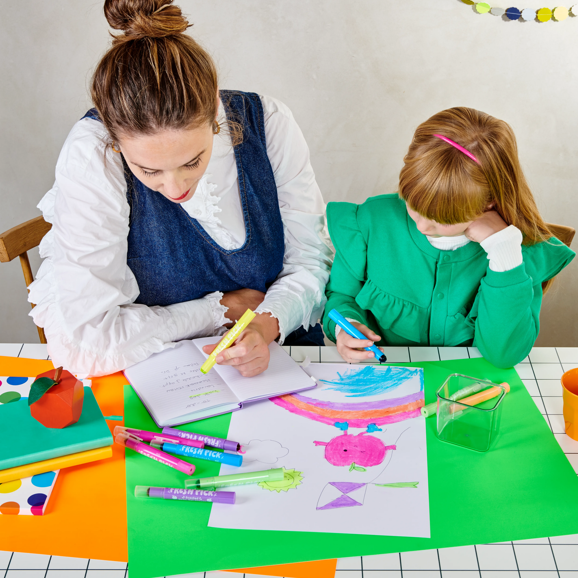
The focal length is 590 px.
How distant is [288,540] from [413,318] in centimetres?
65

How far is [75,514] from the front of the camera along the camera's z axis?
827mm

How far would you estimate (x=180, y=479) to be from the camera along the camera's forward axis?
882 mm

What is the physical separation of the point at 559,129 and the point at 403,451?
165 centimetres

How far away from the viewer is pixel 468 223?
113 centimetres

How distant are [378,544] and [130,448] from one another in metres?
0.41

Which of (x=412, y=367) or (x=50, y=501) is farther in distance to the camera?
(x=412, y=367)

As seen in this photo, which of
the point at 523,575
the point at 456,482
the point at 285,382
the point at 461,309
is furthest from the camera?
the point at 461,309

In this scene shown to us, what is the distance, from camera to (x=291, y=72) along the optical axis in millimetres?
2052

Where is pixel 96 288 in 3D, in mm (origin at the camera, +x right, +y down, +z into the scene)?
(-364, 0, 1114)

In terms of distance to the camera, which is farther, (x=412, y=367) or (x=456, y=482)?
(x=412, y=367)

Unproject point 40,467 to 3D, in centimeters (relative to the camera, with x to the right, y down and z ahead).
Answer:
(-37, 26, 88)

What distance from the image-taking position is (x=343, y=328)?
1162 millimetres

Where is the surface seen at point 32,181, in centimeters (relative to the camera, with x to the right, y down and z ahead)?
(-96, -40, 220)

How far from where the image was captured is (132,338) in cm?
112

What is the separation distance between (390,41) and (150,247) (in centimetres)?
126

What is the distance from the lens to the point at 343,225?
1.31 m

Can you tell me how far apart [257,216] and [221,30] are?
3.31ft

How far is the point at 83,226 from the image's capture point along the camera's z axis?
1.10 meters

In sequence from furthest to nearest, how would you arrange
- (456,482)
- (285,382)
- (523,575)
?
(285,382) → (456,482) → (523,575)

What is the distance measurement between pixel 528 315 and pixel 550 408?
217 mm

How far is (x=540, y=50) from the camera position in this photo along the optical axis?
6.56ft

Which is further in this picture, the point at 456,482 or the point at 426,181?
the point at 426,181
